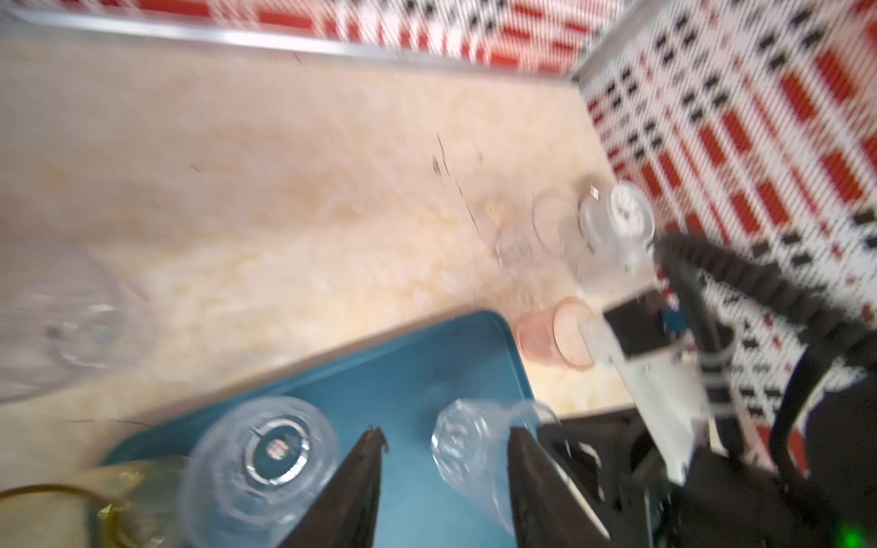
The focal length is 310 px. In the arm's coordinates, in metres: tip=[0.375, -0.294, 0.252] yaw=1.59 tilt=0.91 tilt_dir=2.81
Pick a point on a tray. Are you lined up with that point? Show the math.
Tray: at (388, 387)
Where the gripper would land if lowered straight down: (343, 412)
Error right in the picture ≈ 0.042 m
Error up in the picture ≈ 0.022 m
Picture right, in the arm's axes = (cos(yaw), sin(yaw)) = (cos(1.59), sin(1.59)) = (-0.019, 1.000)
Picture up, in the arm's axes = (-sin(yaw), cos(yaw)) = (-1.000, -0.019)
Move = error right × picture right + error up × picture up = 0.042 × (-0.019, 1.000) + 0.022 × (-1.000, -0.019) = (-0.023, 0.042) m
Goal = tip + move = (0.375, -0.294) + (-0.023, 0.042) = (0.352, -0.252) m
Length of the move = √((-0.023)² + 0.042²) = 0.048 m
Lined up (within 0.02 m)? 0.048 ≥ 0.02, so no
